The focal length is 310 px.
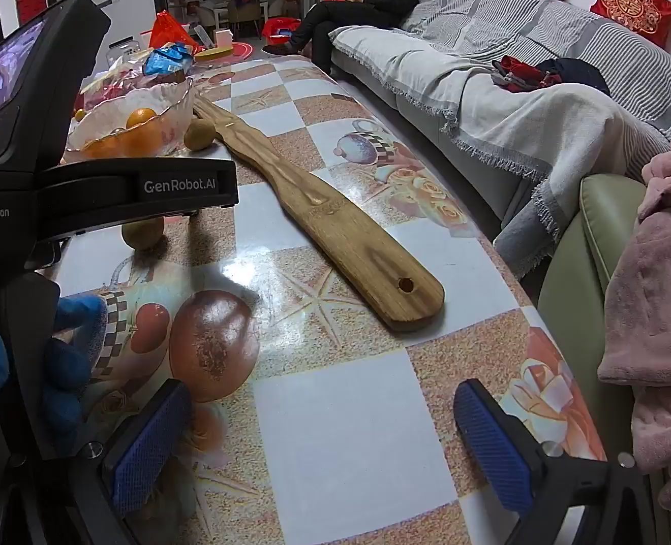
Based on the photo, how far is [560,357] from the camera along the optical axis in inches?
4.52

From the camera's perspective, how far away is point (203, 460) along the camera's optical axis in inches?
3.62

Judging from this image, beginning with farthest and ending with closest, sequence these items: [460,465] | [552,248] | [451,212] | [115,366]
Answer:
[552,248]
[451,212]
[115,366]
[460,465]

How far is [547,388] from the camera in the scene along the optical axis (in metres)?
0.106

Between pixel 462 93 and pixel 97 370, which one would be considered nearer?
pixel 97 370

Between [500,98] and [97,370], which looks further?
[500,98]

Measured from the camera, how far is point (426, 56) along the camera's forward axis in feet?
3.190

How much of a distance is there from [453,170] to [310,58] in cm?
157.4

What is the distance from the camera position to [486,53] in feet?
3.558

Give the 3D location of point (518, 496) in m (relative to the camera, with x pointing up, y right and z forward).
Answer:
(-0.056, 0.048, 0.054)

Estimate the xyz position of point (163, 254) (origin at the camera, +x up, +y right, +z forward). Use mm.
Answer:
(11, -95, 155)

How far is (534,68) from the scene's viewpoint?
656 millimetres

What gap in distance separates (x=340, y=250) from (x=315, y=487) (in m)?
0.100

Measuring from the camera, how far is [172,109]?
0.187 meters

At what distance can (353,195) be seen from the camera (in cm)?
17.9

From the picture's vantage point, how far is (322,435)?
101mm

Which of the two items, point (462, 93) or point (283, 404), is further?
point (462, 93)

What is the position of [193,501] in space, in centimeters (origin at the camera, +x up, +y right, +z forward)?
(-8.1, -5.0, 8.1)

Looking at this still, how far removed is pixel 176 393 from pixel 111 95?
3.046ft

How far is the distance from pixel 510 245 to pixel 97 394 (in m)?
0.784

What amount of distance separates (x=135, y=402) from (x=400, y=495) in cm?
11.0

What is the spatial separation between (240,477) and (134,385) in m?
0.061

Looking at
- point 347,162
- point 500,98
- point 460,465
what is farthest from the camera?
point 500,98
